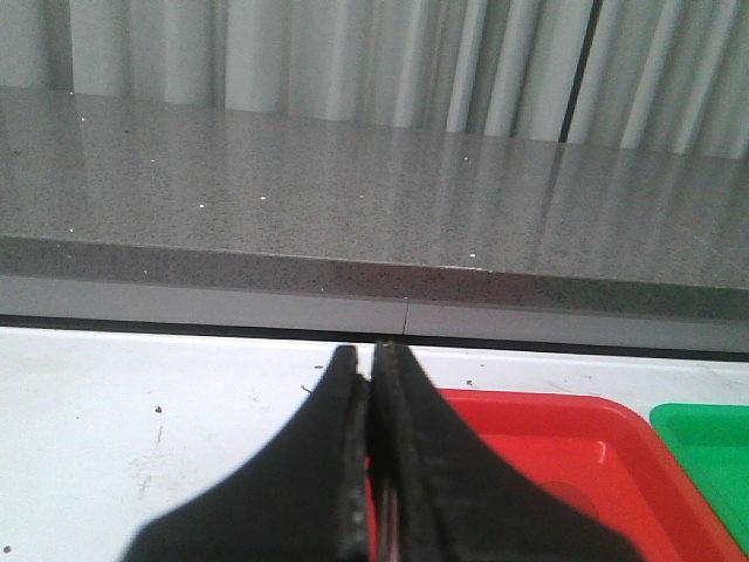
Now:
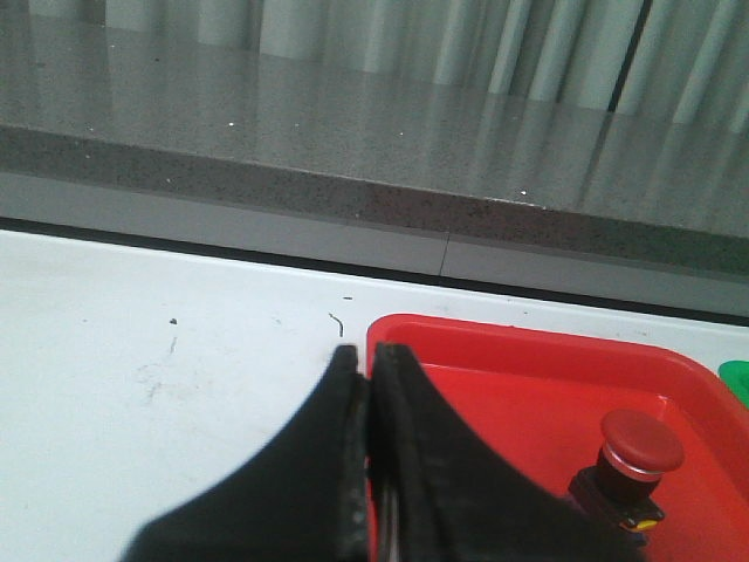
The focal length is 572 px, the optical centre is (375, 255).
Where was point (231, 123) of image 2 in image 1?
[201, 205]
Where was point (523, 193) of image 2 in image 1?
[472, 257]
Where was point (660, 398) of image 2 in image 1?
[600, 443]
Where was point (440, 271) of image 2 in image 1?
[403, 330]
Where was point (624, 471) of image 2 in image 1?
hidden
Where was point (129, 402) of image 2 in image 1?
[123, 498]
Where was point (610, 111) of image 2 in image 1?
[561, 142]
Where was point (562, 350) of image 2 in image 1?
[510, 408]
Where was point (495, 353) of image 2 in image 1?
hidden
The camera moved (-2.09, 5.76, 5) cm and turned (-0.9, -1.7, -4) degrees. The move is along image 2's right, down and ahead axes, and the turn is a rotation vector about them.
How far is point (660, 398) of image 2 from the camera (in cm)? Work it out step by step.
In image 1: (600, 443)
Lens distortion: small
With the camera's turn undone = (600, 443) rotated by (0.9, 1.7, 4) degrees = (605, 451)
Disparity in x = 605 - 660 = -55 px
Pixels from centre = 605 - 375 = 230 px
Depth = (focal length × move right - pixels from centre × move ahead) / disparity = (572 × (-2.09) - 230 × 5) / (-55) = (-1195.48 - 1150) / (-55) = -2345.48 / (-55) = 42.6 cm
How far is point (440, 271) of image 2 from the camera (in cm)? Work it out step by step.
In image 1: (403, 330)
Lens distortion: small
With the camera's turn undone = (403, 330) rotated by (0.9, 1.7, 4) degrees = (415, 323)
Disparity in y = 323 - 271 = 52 px
Pixels from centre = 323 - 255 = 68 px
Depth = (focal length × move down - pixels from centre × move ahead) / disparity = (572 × 5.76 - 68 × 5) / 52 = (3294.72 - 340) / 52 = 2954.72 / 52 = 56.8 cm
